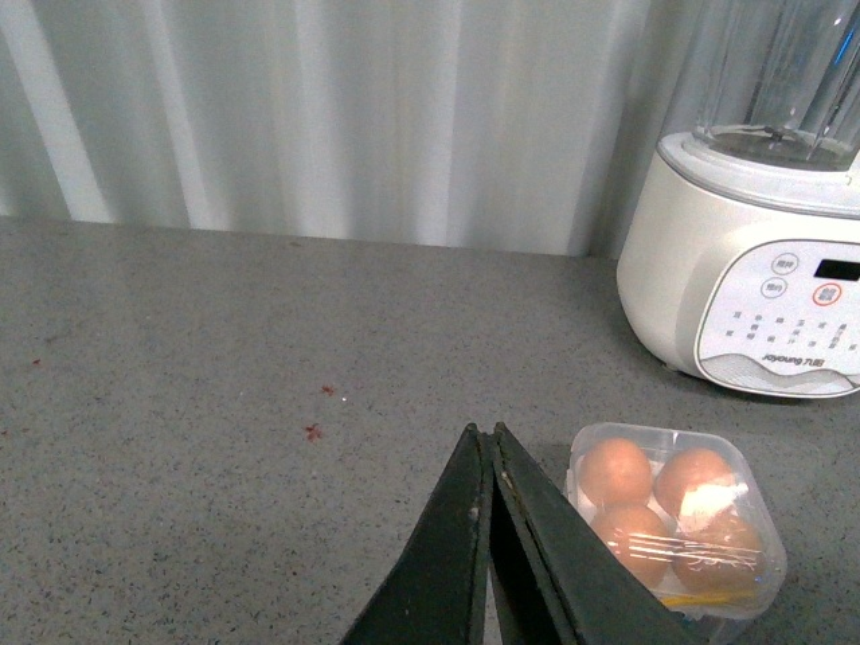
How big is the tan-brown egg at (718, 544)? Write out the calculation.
True size ~ 3.5 cm
Edge pixels: (718, 516), (718, 590)
Size in the image = 590 - 516 = 74 px
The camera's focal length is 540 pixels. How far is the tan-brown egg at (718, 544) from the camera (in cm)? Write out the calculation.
Distance from the camera = focal length * true size / size in the image = 540 * 3.5 / 74 = 25.5 cm
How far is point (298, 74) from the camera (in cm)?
57.8
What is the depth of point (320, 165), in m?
0.629
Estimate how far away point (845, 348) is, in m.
0.388
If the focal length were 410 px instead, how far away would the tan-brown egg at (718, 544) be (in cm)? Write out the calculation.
Distance from the camera = focal length * true size / size in the image = 410 * 3.5 / 74 = 19.4 cm
